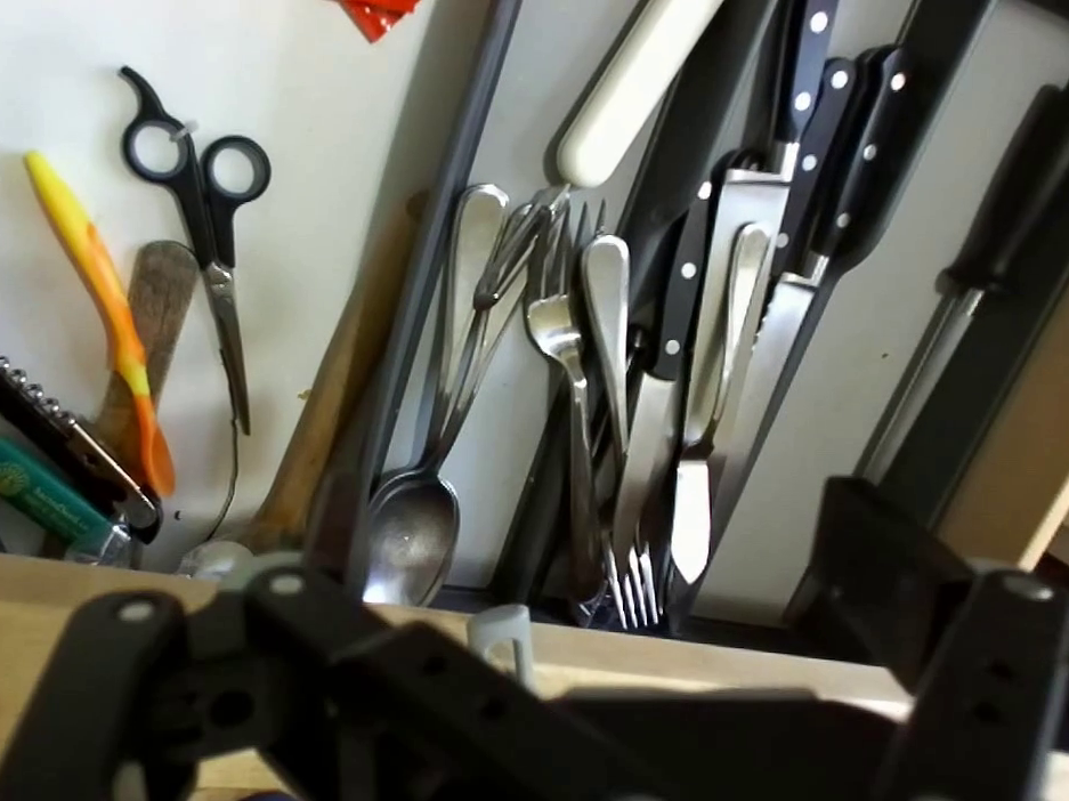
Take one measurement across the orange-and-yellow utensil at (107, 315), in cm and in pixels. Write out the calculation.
Actual span ≈ 15.9 cm
Edge pixels: (50, 163), (173, 487)
Span in pixels = √((173 − 50)² + (487 − 163)²) = 347 px
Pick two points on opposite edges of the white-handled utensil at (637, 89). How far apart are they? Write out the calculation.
Actual span ≈ 2.9 cm
Edge pixels: (605, 69), (660, 104)
Span in pixels = √((660 − 605)² + (104 − 69)²) = 65 px
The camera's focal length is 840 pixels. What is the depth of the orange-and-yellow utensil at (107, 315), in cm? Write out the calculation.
Depth = focal length × actual span / span in pixels = 840 × 15.9 / 347 = 38.5 cm
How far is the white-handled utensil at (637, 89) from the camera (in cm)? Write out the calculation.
Depth = focal length × actual span / span in pixels = 840 × 2.9 / 65 = 37.5 cm
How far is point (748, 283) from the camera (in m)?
0.411
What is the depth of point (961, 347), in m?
0.466
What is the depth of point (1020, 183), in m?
0.432
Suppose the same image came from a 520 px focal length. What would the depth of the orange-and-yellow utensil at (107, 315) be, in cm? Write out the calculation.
Depth = focal length × actual span / span in pixels = 520 × 15.9 / 347 = 23.8 cm
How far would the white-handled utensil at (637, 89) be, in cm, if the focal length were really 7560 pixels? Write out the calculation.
Depth = focal length × actual span / span in pixels = 7560 × 2.9 / 65 = 337.3 cm
